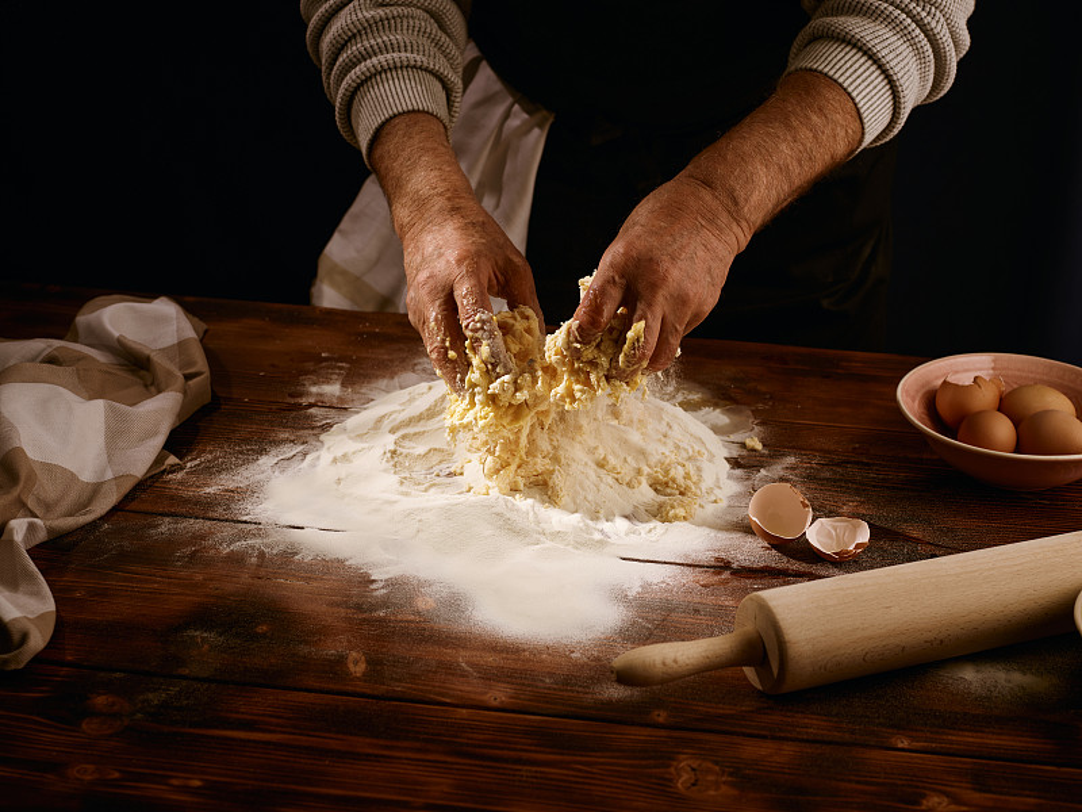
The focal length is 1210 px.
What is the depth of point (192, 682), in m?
0.715
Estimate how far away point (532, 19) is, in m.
1.080
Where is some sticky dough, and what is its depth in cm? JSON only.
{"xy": [572, 421], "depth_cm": 90.4}
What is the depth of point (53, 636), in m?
0.744
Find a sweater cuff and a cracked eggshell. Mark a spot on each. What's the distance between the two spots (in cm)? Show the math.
Sweater cuff: at (854, 84), depth ~ 92.9 cm
Cracked eggshell: at (839, 537), depth ~ 83.2 cm
Gap in the image plane ~ 33.9 cm
Depth gap = 92.9 - 83.2 = 9.7 cm
Straight-line distance = sqrt(gap in the image plane**2 + depth gap**2) = sqrt(33.9**2 + 9.7**2) = 35.3 cm
